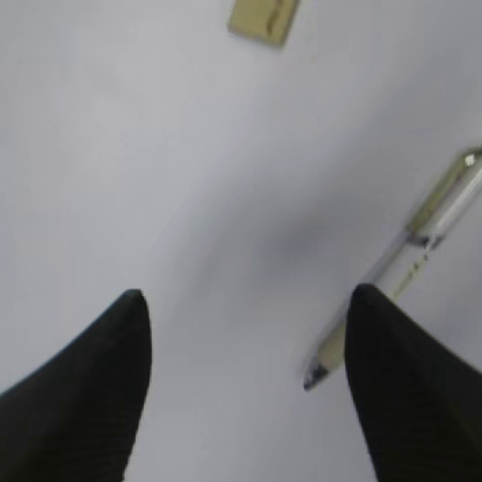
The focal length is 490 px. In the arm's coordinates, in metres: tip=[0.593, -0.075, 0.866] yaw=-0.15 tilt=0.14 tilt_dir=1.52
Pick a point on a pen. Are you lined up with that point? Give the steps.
Pen: pixel (468, 176)
Where the gripper would land: (249, 222)
Offset right in the image ~ 0.087 m
Offset up in the image ~ 0.020 m
Image right, in the arm's axes = (cos(yaw), sin(yaw)) = (cos(-0.15), sin(-0.15)) = (0.989, -0.149)
Image up, in the arm's axes = (-sin(yaw), cos(yaw)) = (0.149, 0.989)
Move = offset right * image right + offset up * image up = 0.087 * (0.989, -0.149) + 0.020 * (0.149, 0.989) = (0.089, 0.007) m
New position = tip + move = (0.593, -0.075) + (0.089, 0.007) = (0.682, -0.068) m
Length of the move = sqrt(0.089**2 + 0.007**2) = 0.089 m
Lined up (within 0.02 m)? 0.089 >= 0.02, so no
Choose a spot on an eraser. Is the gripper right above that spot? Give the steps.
Eraser: pixel (265, 20)
Where the gripper would land: (249, 222)
Offset right in the image ~ 0.005 m
Offset up in the image ~ 0.078 m
Image right, in the arm's axes = (cos(yaw), sin(yaw)) = (cos(-0.15), sin(-0.15)) = (0.989, -0.149)
Image up, in the arm's axes = (-sin(yaw), cos(yaw)) = (0.149, 0.989)
Move = offset right * image right + offset up * image up = 0.005 * (0.989, -0.149) + 0.078 * (0.149, 0.989) = (0.017, 0.076) m
New position = tip + move = (0.593, -0.075) + (0.017, 0.076) = (0.610, 0.001) m
Length of the move = sqrt(0.017**2 + 0.076**2) = 0.078 m
Lined up (within 0.02 m)? 0.078 >= 0.02, so no
